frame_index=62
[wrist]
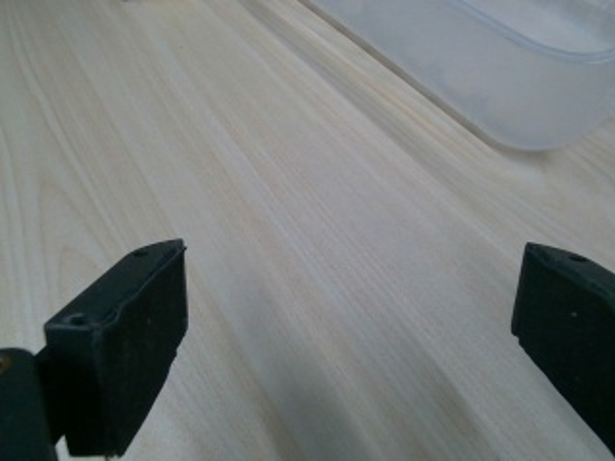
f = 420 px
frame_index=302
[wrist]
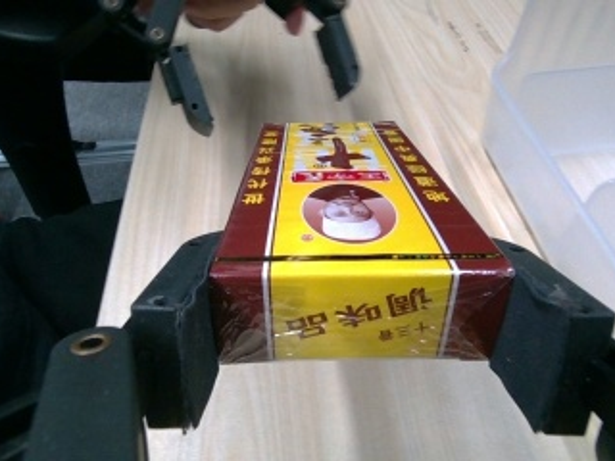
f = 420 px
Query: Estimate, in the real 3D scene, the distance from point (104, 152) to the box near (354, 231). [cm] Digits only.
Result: 132.3
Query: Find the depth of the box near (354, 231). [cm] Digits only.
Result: 8.9
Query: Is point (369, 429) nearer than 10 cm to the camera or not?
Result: No
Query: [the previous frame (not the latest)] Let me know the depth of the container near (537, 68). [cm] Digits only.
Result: 13.4
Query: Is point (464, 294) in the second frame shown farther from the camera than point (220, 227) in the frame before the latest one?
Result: No
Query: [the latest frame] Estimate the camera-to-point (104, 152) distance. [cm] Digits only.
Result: 123.9
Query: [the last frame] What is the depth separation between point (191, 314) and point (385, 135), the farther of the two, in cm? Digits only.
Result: 10.2
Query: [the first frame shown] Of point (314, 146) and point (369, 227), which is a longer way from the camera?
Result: point (314, 146)
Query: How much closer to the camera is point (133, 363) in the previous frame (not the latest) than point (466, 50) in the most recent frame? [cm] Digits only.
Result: 28.1
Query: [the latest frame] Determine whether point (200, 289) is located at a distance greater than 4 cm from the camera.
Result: Yes
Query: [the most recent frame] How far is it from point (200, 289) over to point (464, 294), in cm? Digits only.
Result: 4.9
